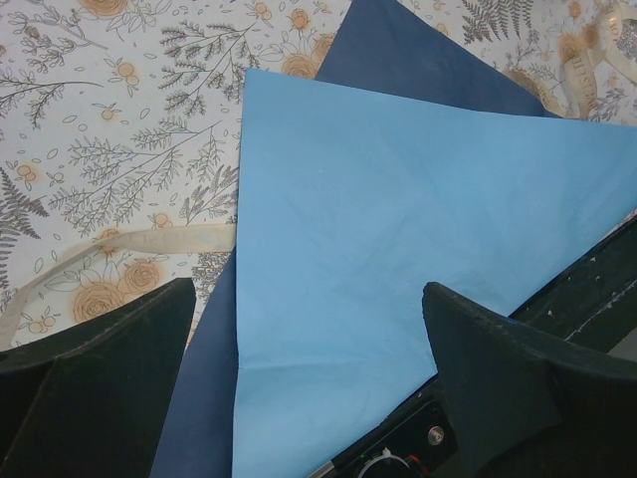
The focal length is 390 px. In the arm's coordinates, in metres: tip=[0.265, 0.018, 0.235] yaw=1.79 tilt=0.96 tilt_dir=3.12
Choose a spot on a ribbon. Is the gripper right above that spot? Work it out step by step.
Ribbon: at (215, 238)
Where the gripper would land: (237, 272)
Gap right in the image ≈ -0.018 m
Gap up in the image ≈ 0.031 m
Image right, in the arm's axes = (cos(yaw), sin(yaw)) = (cos(1.79), sin(1.79)) = (-0.217, 0.976)
Image up, in the arm's axes = (-sin(yaw), cos(yaw)) = (-0.976, -0.217)
Move = gap right · image right + gap up · image up = -0.018 · (-0.217, 0.976) + 0.031 · (-0.976, -0.217) = (-0.026, -0.024) m
New position = tip + move = (0.265, 0.018) + (-0.026, -0.024) = (0.239, -0.006) m
Distance to move = √((-0.026)² + (-0.024)²) = 0.035 m
Lined up (within 0.02 m)? 0.035 ≥ 0.02, so no
